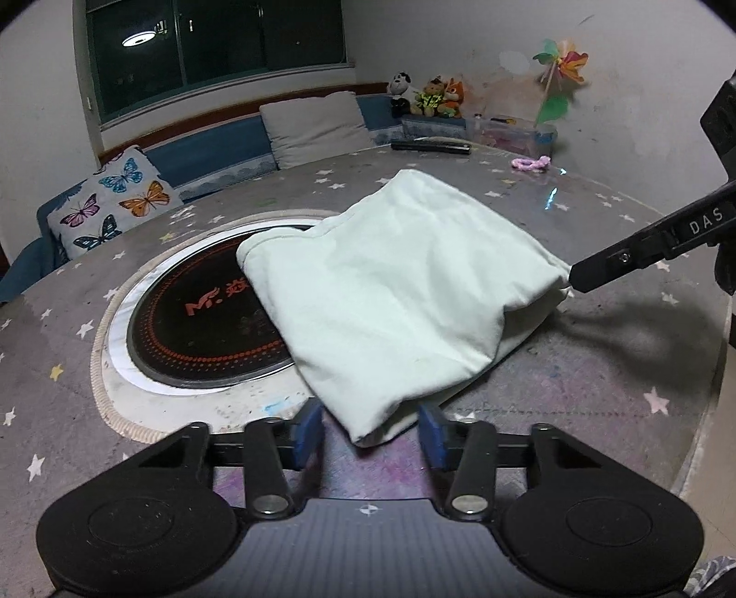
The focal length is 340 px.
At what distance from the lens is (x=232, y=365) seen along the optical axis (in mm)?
214

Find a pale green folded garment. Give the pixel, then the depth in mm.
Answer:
(400, 295), 220 mm

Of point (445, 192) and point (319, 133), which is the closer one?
point (445, 192)

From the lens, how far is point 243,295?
0.912ft

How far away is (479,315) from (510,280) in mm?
30

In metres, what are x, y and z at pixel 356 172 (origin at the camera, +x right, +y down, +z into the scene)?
(-0.022, -0.240, 0.518)

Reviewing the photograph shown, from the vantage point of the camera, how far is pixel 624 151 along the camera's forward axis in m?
1.081

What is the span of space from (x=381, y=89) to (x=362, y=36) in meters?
0.562

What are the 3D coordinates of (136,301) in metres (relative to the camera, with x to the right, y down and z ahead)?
(-0.239, -0.019, 0.291)

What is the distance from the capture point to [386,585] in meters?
0.039

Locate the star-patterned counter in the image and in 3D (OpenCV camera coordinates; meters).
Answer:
(598, 391), at (0.139, 0.043, 0.172)

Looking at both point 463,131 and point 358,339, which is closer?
point 358,339

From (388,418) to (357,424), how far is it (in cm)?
1.9

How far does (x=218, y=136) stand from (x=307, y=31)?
1508 mm

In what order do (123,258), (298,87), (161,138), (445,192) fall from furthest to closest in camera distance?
(298,87)
(161,138)
(123,258)
(445,192)

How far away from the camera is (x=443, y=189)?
10.49 inches

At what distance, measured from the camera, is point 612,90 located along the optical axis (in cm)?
95.6

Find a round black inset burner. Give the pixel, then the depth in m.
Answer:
[198,322], 0.254 m

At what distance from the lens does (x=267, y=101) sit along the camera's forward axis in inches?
74.24

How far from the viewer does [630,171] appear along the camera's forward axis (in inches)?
43.66
